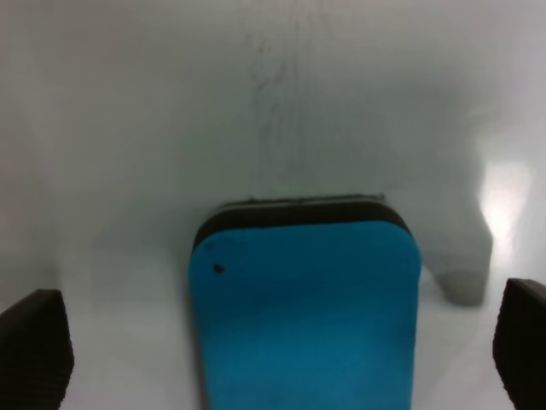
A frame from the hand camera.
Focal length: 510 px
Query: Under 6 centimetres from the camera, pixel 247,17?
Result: No
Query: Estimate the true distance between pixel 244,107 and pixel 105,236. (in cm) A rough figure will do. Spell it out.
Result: Five centimetres
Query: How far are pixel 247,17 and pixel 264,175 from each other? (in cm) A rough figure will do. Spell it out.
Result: Three centimetres
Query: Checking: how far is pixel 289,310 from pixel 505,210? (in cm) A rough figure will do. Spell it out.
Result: Five centimetres
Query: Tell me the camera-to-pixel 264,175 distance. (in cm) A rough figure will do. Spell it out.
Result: Twelve centimetres
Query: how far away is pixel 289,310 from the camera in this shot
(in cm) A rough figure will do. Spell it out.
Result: Eleven centimetres
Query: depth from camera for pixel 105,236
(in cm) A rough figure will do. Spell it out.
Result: Twelve centimetres
